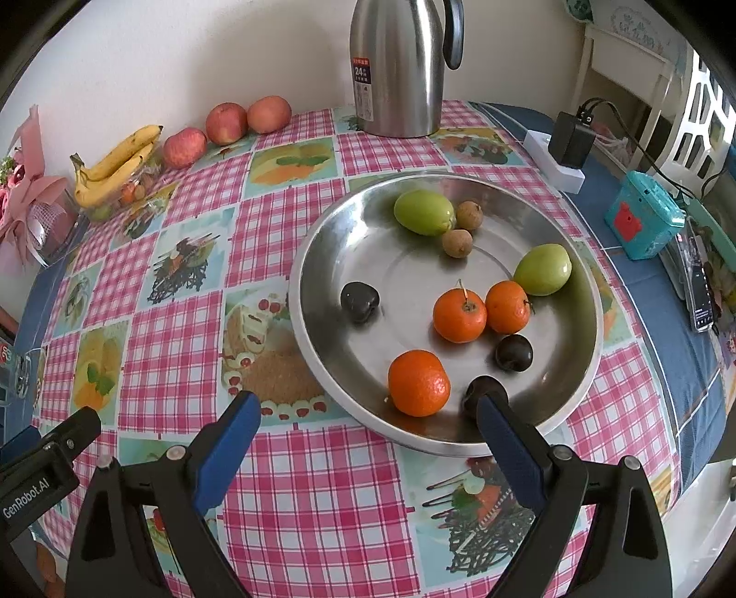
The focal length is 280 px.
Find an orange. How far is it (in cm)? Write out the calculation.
Position in the image: (417, 378)
Endpoints: (403, 353), (431, 414)
Size in the image = √((431 − 403)² + (414 − 353)²) = 67 px
True size ≈ 3.7 cm
Depth = focal length × true size ÷ size in the image = 280 × 3.7 ÷ 67 = 15.5 cm
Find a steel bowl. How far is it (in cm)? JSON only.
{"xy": [356, 241], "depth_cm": 22.8}
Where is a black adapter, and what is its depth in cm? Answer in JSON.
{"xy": [573, 138], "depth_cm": 20.5}
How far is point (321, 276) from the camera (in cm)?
20.2
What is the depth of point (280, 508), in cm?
14.0
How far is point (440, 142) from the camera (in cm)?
31.0
